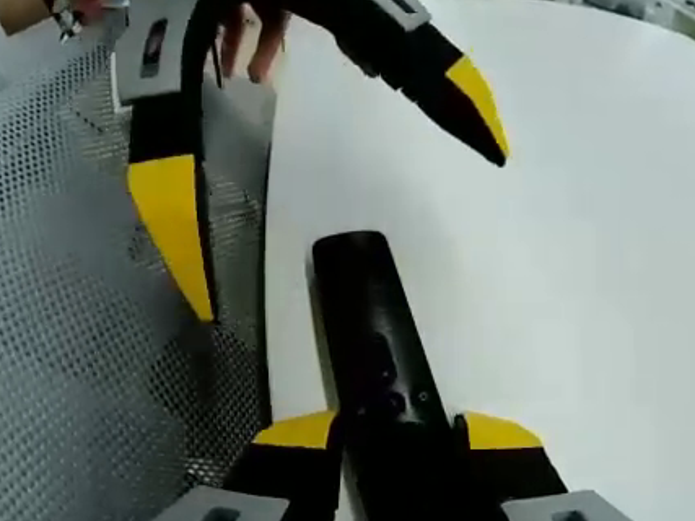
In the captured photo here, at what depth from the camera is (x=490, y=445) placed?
8.0 centimetres

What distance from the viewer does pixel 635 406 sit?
0.12m

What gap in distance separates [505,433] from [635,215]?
0.20m

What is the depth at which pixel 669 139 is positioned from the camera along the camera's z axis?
0.695ft

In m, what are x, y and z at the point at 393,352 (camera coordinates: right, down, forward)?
(0.018, 0.039, 0.140)

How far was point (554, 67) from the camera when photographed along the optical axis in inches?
11.76

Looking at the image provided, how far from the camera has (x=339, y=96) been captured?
11.77 inches

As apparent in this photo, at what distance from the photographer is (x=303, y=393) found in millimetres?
155

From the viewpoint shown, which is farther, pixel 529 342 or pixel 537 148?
pixel 537 148

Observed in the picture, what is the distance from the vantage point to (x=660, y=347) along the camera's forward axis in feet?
0.42

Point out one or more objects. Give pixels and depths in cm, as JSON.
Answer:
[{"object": "remote", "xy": [384, 401], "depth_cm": 12.3}]

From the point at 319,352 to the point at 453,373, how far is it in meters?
0.07

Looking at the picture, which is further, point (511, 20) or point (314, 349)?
point (511, 20)

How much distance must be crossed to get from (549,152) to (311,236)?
0.19 metres

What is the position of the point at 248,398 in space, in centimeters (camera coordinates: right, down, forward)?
(-5.3, 7.0, 16.3)

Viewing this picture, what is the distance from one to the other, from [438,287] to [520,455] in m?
0.11

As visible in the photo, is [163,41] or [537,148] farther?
[537,148]

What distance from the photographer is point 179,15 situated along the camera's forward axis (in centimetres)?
7.9
